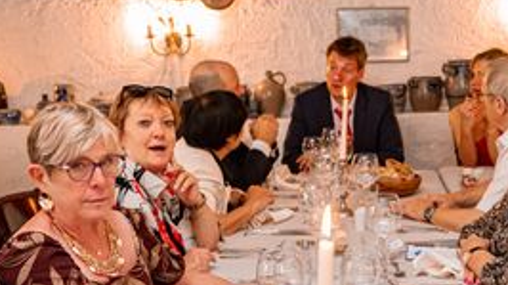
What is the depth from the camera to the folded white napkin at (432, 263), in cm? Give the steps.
Opposite edges: (411, 263), (461, 265)
Actual size parallel to the image plane ≈ 17.6 cm
Size in pixels = √((461 − 411)² + (265 − 263)²) = 50 px
Focal length ≈ 800 px
Depth = focal length × actual size / size in pixels = 800 × 17.6 / 50 = 281.6 cm
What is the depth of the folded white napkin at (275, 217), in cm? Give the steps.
Opposite edges: (257, 217), (295, 214)
Actual size parallel to the image plane ≈ 18.0 cm
Size in pixels = √((295 − 257)² + (217 − 214)²) = 38 px
Depth = focal length × actual size / size in pixels = 800 × 18.0 / 38 = 378.9 cm
